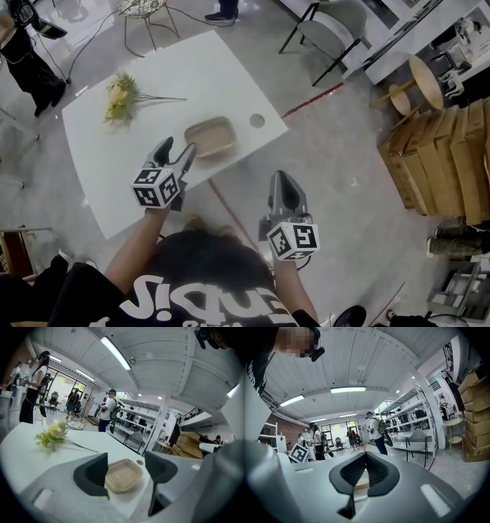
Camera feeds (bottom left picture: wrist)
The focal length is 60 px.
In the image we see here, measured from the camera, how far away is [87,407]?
3.918 m

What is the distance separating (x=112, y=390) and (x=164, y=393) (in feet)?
7.099

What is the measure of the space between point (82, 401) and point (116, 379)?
2.872m

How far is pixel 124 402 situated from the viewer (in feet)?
9.324

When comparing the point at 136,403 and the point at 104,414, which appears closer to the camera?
the point at 104,414

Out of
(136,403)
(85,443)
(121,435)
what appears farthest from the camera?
(121,435)

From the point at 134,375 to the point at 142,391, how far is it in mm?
916

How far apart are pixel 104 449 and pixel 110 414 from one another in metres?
1.303

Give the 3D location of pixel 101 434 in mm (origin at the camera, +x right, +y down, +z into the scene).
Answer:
(-233, 101, 562)

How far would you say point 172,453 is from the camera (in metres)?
1.430

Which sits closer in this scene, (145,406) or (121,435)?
(145,406)

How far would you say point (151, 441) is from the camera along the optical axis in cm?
204.3

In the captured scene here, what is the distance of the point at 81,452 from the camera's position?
0.232m

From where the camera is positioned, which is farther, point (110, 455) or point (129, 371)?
point (129, 371)

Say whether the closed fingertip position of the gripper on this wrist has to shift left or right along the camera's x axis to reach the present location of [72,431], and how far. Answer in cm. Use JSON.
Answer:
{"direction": "left", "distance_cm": 40.1}

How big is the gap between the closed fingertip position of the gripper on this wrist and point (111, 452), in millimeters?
292

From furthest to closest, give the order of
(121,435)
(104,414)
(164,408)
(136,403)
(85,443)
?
(121,435), (136,403), (164,408), (104,414), (85,443)

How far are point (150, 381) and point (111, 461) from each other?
2850 millimetres

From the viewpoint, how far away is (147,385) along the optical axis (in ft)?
7.483

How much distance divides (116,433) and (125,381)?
2753 millimetres

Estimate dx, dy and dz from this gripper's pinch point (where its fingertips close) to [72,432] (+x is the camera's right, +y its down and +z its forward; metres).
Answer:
(-0.391, 0.006, 0.234)

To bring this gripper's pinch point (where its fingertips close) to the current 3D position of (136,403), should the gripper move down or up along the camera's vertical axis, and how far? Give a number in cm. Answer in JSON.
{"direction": "up", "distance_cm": 99.0}

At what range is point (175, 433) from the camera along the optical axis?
3.223m

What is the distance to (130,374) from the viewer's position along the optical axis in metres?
1.859

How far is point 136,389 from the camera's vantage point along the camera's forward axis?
2699mm

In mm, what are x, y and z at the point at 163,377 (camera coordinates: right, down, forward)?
(1377, -1667, 1464)

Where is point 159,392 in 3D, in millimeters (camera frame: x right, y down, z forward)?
(1530, -1435, 2154)
